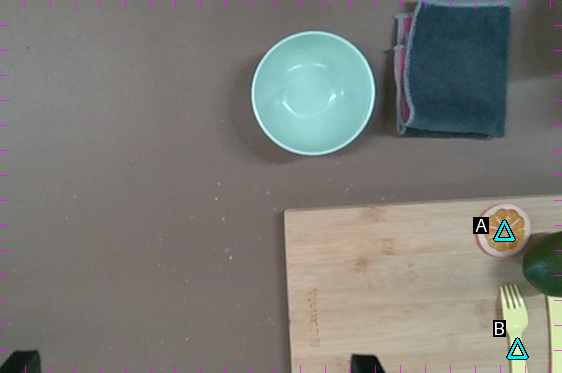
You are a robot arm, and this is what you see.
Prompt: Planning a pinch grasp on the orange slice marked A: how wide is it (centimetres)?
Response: 5.9 centimetres

